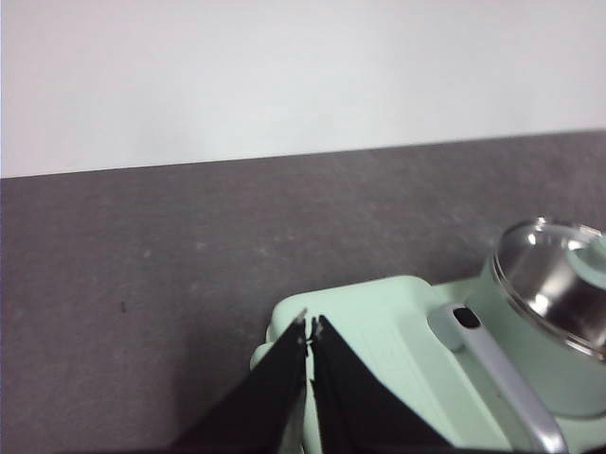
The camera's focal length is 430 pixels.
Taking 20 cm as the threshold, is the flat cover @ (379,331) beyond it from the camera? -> yes
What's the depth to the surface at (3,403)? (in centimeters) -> about 38.0 cm
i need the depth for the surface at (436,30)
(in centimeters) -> about 69.0 cm
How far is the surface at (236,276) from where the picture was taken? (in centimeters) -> about 52.4 cm
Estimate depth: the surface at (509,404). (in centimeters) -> about 30.0 cm
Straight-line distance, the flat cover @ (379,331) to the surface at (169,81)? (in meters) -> about 0.456 m
